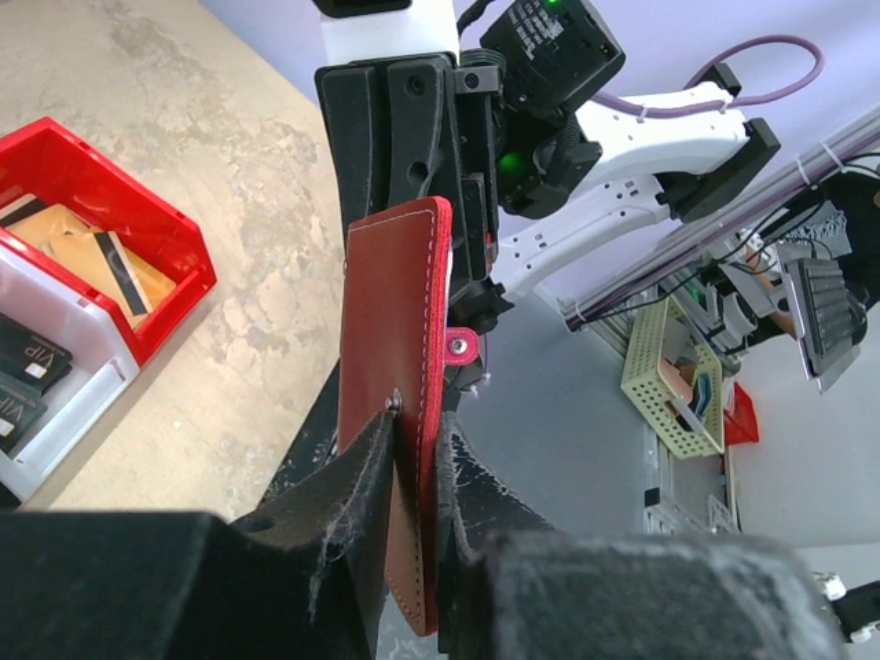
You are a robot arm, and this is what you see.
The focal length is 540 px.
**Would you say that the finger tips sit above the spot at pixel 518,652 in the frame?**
Yes.

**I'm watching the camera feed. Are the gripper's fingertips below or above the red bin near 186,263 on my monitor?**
Below.

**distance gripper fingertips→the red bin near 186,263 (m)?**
0.43 meters.

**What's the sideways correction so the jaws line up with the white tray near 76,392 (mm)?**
Left 277 millimeters.

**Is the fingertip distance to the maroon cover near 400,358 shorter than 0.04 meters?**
Yes.

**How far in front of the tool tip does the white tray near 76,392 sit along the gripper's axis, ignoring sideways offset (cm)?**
16 centimeters.

